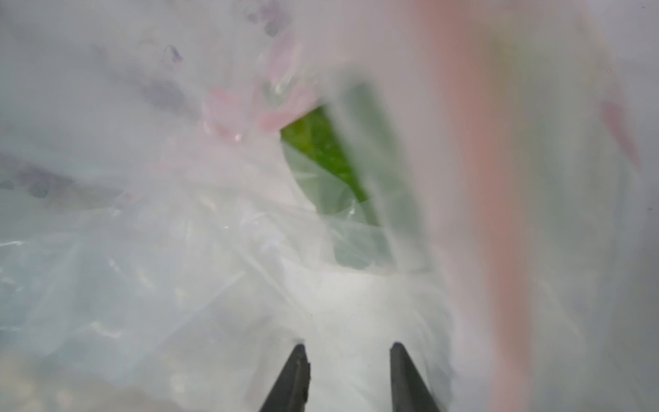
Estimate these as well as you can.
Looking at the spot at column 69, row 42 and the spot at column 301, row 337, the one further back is the spot at column 69, row 42.
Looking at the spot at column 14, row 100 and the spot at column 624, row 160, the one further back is the spot at column 14, row 100.
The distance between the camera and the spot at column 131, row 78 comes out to 456 mm.
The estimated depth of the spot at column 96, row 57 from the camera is 431 mm.
